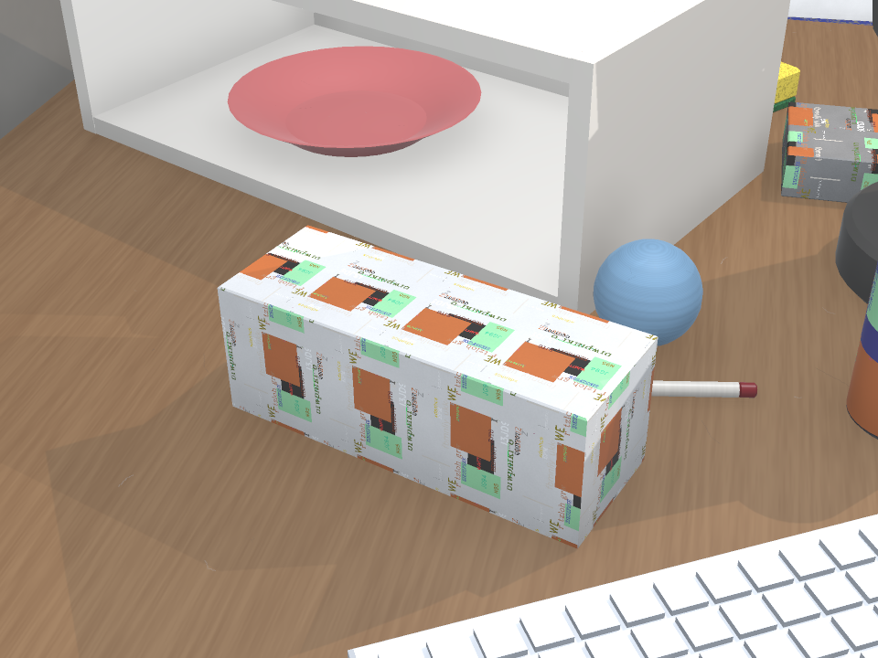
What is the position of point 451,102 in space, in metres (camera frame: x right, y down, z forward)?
(0.009, -0.158, 0.852)

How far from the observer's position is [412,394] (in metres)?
0.532

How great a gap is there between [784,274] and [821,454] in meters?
0.163

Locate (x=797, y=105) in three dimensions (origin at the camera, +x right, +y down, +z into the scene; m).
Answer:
(0.245, -0.153, 0.832)

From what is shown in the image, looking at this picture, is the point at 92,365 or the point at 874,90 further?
the point at 874,90

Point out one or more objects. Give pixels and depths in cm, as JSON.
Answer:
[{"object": "ball", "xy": [649, 289], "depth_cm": 61.2}]

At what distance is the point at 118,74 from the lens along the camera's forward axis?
0.873m

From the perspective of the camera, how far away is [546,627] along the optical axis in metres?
0.466

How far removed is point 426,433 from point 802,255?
0.304 meters

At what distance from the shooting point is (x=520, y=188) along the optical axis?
0.772 meters

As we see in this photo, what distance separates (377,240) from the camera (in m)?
0.738

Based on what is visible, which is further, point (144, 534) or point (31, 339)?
point (31, 339)

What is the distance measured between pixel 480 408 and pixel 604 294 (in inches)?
5.56

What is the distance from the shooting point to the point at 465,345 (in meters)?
0.527

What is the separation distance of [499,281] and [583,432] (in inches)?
8.41

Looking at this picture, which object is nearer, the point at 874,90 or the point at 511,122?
the point at 511,122

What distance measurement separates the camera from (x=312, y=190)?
0.773 m

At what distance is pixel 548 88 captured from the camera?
0.898 meters
